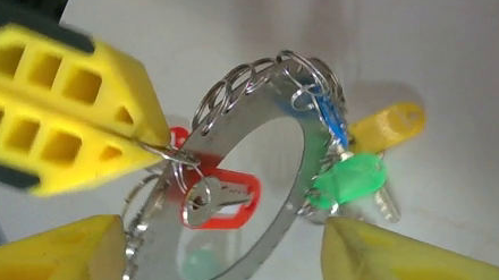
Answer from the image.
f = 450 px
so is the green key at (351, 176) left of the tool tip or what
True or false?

false

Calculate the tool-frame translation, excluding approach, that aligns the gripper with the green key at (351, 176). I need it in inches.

2.7 in to the right, 3.3 in down

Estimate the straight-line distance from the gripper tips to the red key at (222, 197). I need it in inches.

roughly 2.9 in

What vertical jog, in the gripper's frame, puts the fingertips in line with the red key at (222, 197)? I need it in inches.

1.7 in down

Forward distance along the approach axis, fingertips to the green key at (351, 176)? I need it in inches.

roughly 4.8 in

